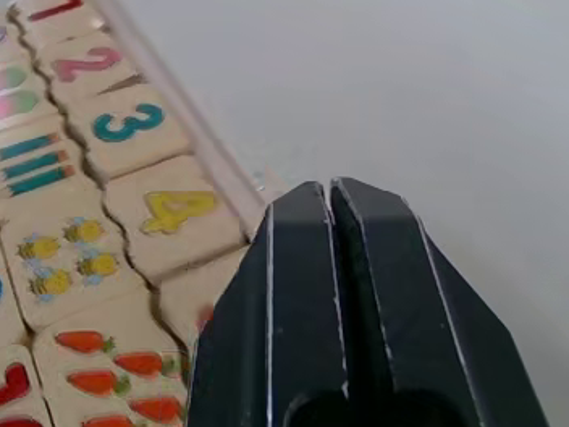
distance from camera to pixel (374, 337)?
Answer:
6.6 centimeters
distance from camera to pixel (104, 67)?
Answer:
20.2 centimeters
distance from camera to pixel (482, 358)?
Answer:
6.4 centimeters
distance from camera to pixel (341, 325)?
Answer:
6.5 centimeters
